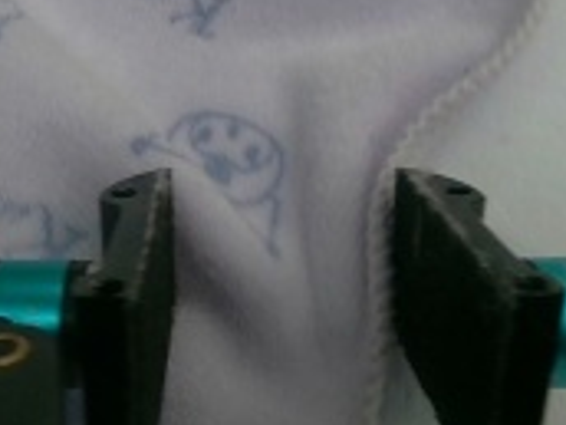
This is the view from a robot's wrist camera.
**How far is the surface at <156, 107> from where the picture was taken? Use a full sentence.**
Seen from the camera, the surface at <156, 107> lies at a depth of 10.7 cm.

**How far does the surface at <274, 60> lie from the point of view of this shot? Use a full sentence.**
The estimated depth of the surface at <274, 60> from the camera is 11.3 cm.

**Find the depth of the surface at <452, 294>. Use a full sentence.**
From the viewpoint of this photo, the surface at <452, 294> is 8.2 cm away.

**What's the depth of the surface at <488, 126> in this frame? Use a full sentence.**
The surface at <488, 126> appears at a camera distance of 10.6 cm.

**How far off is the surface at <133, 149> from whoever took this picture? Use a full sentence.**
From the look of it, the surface at <133, 149> is 10.0 cm from the camera.

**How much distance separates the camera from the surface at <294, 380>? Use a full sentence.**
In camera coordinates, the surface at <294, 380> has a depth of 9.0 cm.

